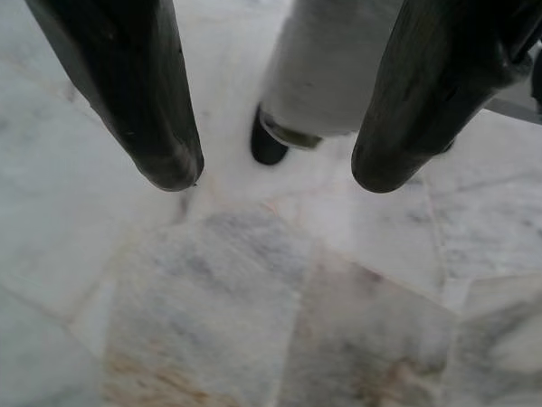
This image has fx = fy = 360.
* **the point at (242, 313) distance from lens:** 63.6 centimetres
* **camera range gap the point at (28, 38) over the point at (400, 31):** 50.1 centimetres
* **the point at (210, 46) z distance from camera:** 58.7 centimetres
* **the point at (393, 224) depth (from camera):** 65.0 centimetres
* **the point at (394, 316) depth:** 66.3 centimetres
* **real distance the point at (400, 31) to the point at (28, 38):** 69.1 centimetres
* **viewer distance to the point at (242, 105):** 60.3 centimetres
